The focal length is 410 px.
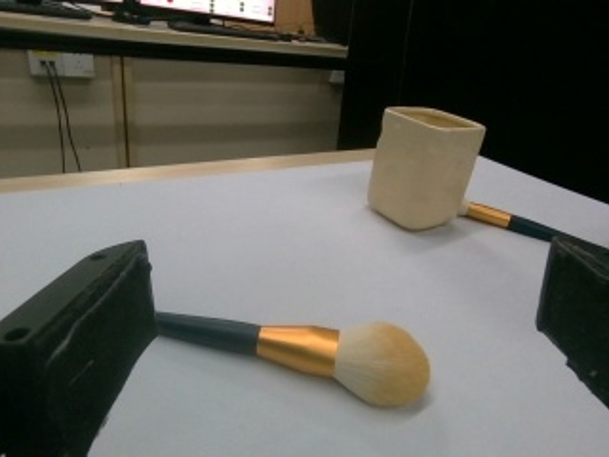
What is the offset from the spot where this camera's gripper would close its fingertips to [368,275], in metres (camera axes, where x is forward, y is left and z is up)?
(0.228, -0.043, -0.031)

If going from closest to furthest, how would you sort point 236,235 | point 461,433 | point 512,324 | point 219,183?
point 461,433, point 512,324, point 236,235, point 219,183

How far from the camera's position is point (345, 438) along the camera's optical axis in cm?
20.4

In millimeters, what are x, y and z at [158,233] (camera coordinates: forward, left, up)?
(356, 125, -4)

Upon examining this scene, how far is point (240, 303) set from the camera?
11.27 inches

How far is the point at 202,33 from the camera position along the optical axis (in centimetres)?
115.6

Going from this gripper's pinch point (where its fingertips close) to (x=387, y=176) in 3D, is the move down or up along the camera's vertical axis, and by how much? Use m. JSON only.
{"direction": "up", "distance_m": 0.061}

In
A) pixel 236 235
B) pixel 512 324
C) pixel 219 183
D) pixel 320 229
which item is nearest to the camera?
pixel 512 324

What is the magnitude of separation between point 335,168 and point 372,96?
940mm

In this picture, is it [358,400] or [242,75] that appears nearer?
[358,400]

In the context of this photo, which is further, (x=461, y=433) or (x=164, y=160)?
(x=164, y=160)

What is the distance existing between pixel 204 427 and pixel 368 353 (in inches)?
3.54

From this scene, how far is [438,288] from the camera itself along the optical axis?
33.6 centimetres

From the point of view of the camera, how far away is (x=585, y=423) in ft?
0.761

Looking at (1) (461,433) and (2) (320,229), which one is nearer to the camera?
(1) (461,433)

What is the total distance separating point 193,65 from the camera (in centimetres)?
150.5

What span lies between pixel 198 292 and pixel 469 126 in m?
0.312

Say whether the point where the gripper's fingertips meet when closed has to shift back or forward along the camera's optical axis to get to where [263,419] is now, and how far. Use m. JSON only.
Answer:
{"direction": "forward", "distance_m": 0.094}

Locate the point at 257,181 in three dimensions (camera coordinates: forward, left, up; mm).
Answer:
(489, 55, 55)

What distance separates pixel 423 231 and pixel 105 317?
15.39 inches

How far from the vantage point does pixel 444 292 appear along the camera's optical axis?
1.093 ft

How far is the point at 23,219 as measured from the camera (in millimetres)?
344

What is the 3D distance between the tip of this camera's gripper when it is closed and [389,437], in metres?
0.140

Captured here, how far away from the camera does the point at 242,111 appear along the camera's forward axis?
1.689m

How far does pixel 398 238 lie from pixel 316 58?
1114 millimetres

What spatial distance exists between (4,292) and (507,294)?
371 mm

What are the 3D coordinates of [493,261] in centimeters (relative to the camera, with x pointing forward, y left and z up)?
(39.1, -18.0, -3.2)
